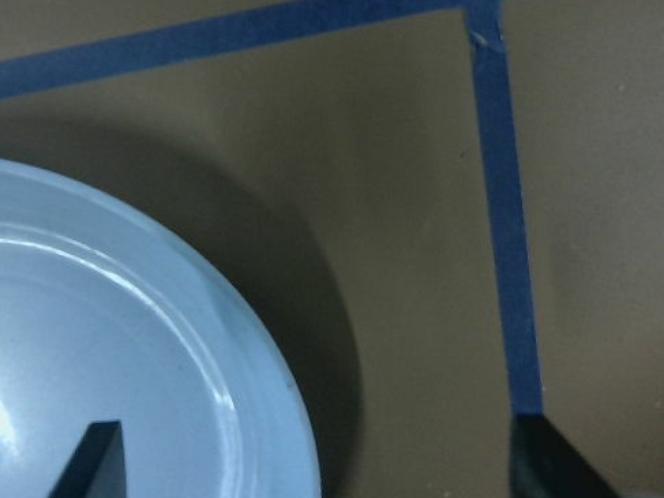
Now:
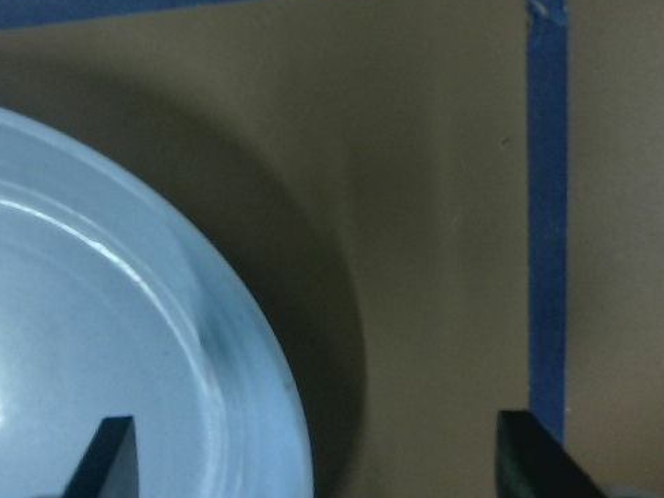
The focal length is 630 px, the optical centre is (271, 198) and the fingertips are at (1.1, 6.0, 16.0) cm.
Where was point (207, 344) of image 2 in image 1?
[217, 357]
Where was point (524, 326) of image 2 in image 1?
[496, 317]
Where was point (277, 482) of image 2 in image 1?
[288, 476]
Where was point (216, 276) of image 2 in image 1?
[219, 294]
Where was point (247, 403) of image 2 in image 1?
[256, 406]
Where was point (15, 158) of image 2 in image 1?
[37, 206]
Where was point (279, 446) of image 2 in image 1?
[286, 443]
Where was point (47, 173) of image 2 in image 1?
[65, 217]
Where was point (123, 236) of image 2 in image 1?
[134, 266]
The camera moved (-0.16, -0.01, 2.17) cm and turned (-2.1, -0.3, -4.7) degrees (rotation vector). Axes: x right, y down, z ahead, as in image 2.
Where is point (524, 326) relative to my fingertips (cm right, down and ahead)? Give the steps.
Same point in image 1: (496, 317)
Lens distortion: small
Corrected for the turn = (496, 317) rotated by (2.1, 0.3, 4.7) degrees = (489, 311)
Parallax in x = 489 - 524 = -35 px
Pixels from centre = 489 - 271 = 218 px
Depth = (focal length * move right - pixels from centre * move ahead) / parallax = (630 * (-0.16) - 218 * 2.17) / (-35) = (-100.8 - 473.06) / (-35) = -573.86 / (-35) = 16.4 cm
Right of the camera = (x - centre x) * depth / focal length = (524 - 271) * 16.4 / 630 = 6.6 cm
Down from the camera = (y - centre y) * depth / focal length = (326 - 198) * 16.4 / 630 = 3.3 cm
Offset = (right, down, depth) - fingertips = (6.6, 3.3, 16.4) - (1.1, 6.0, 16.0) = (5.5, -2.7, 0.4) cm
Between the fingers? no
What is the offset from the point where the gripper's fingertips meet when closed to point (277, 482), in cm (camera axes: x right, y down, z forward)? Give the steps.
Same point in image 1: (288, 476)
Lens distortion: small
Corrected for the turn = (288, 476) rotated by (2.1, 0.3, 4.7) degrees = (269, 449)
Parallax in y = 449 - 482 = -33 px
Pixels from centre = 449 - 198 = 251 px
Depth = (focal length * move down - pixels from centre * move ahead) / parallax = (630 * (-0.01) - 251 * 2.17) / (-33) = (-6.3 - 544.67) / (-33) = -550.97 / (-33) = 16.7 cm
Right of the camera = (x - centre x) * depth / focal length = (277 - 271) * 16.7 / 630 = 0.2 cm
Down from the camera = (y - centre y) * depth / focal length = (482 - 198) * 16.7 / 630 = 7.5 cm
Offset = (right, down, depth) - fingertips = (0.2, 7.5, 16.7) - (1.1, 6.0, 16.0) = (-0.9, 1.5, 0.7) cm
Between the fingers? maybe
